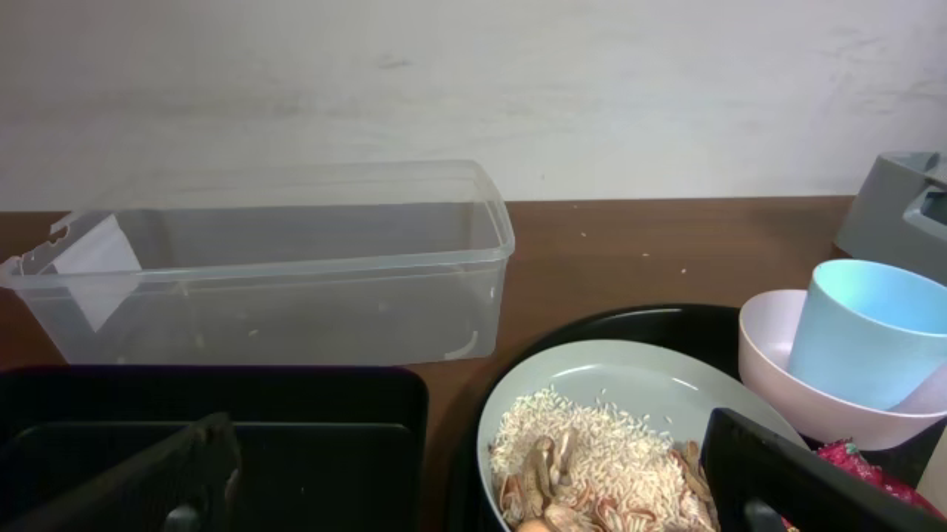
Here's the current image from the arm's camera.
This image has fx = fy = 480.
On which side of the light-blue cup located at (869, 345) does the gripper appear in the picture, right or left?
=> Left.
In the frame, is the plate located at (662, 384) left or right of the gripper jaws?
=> Right.
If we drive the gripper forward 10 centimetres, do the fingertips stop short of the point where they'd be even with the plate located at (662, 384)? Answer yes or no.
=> Yes.
